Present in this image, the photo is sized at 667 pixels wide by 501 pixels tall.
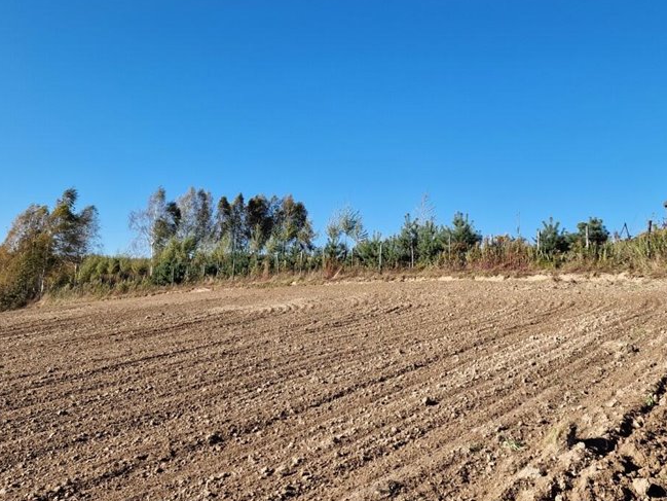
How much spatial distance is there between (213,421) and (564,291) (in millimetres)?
10147

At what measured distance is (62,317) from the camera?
51.6ft

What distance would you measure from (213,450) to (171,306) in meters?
12.8

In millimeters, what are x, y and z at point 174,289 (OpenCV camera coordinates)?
(-7660, 1855, 29296)

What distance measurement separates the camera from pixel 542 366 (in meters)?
6.18

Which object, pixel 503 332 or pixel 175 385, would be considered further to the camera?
pixel 503 332

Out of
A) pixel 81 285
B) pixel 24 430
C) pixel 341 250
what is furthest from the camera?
pixel 81 285

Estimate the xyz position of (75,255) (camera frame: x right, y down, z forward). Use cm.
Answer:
(-1537, 23, 3656)

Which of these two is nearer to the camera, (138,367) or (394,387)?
(394,387)

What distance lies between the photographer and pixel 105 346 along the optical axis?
373 inches

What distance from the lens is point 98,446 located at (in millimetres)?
4636

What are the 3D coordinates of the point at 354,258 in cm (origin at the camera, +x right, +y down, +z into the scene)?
(95, 34, 2512)

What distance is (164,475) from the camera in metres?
3.99

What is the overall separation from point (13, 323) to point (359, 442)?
45.1 ft

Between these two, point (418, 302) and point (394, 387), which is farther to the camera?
point (418, 302)

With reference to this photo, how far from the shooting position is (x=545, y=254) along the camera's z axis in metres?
19.3

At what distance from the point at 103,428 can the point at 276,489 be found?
212cm

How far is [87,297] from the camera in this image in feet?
99.0

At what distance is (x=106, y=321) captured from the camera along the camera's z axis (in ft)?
43.4

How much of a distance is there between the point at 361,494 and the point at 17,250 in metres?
33.9

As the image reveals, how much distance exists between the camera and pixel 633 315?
29.4 ft

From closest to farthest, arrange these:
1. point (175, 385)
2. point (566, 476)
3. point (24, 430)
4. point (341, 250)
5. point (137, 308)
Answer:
1. point (566, 476)
2. point (24, 430)
3. point (175, 385)
4. point (137, 308)
5. point (341, 250)

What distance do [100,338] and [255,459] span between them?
7064 millimetres
